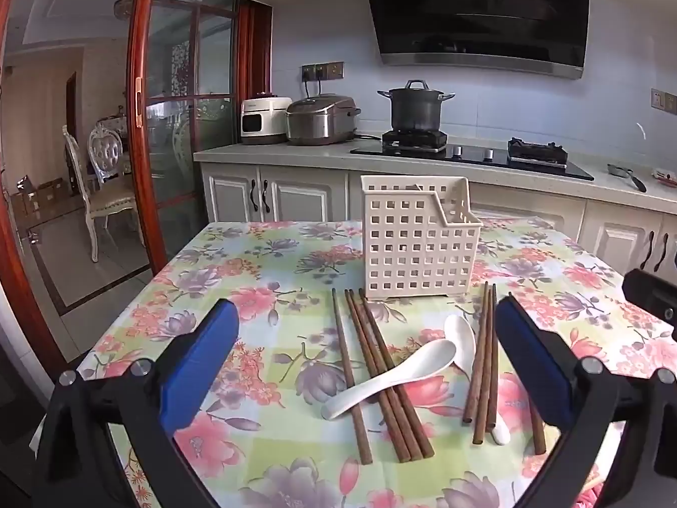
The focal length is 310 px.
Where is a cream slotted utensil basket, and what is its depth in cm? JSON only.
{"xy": [419, 225], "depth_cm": 36.1}
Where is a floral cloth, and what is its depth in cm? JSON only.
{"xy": [277, 465], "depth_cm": 17.2}
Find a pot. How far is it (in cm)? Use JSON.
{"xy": [414, 107], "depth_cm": 105.6}
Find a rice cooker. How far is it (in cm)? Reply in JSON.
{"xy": [263, 125], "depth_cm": 132.8}
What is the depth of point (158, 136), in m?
1.197
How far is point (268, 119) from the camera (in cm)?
132.5
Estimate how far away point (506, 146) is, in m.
1.271
